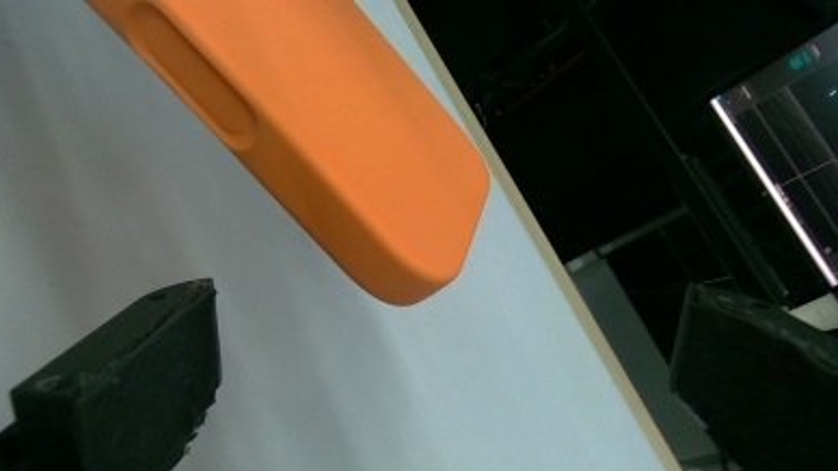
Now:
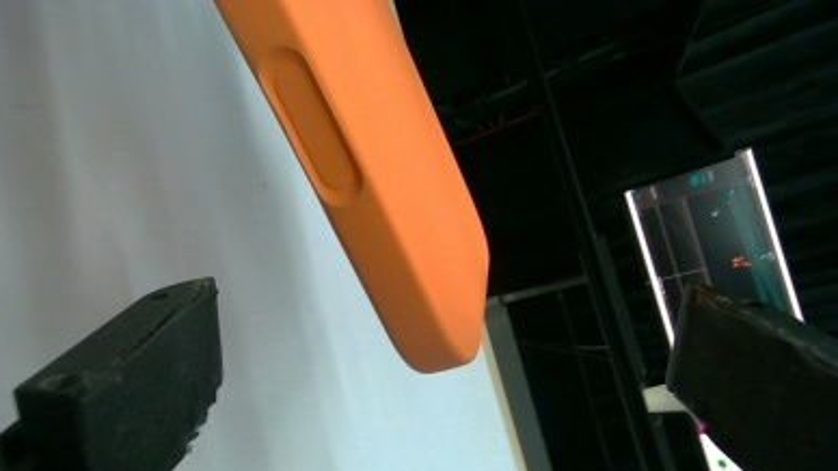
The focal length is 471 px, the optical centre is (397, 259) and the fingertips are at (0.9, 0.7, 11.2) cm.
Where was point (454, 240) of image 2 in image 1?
[418, 164]
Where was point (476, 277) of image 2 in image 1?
[463, 199]
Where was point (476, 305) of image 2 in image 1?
[464, 226]
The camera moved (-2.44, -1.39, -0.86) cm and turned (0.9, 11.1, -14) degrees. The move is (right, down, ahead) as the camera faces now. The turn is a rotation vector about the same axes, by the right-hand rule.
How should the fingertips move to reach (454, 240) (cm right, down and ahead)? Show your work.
In image 1: (418, 164)
Lens distortion: small
Without the rotation = (418, 164) rotated by (-0.9, -11.1, 14) degrees = (349, 168)
Shift in x = 349 - 454 = -105 px
Pixels from centre = 349 - 397 = -48 px
Depth = (focal length × move right - pixels from centre × move ahead) / shift = (471 × (-2.44) - (-48) × (-0.86)) / (-105) = (-1149.24 - 41.28) / (-105) = -1190.52 / (-105) = 11.3 cm
Right of the camera = (x - centre x) × depth / focal length = (454 - 397) × 11.3 / 471 = 1.4 cm
Down from the camera = (y - centre y) × depth / focal length = (240 - 259) × 11.3 / 471 = -0.5 cm
From the fingertips = (right, down, depth) - fingertips = (1.4, -0.5, 11.3) - (0.9, 0.7, 11.2) = (0.5, -1.2, 0.1) cm
If I closed now, would that point be between the fingertips? maybe
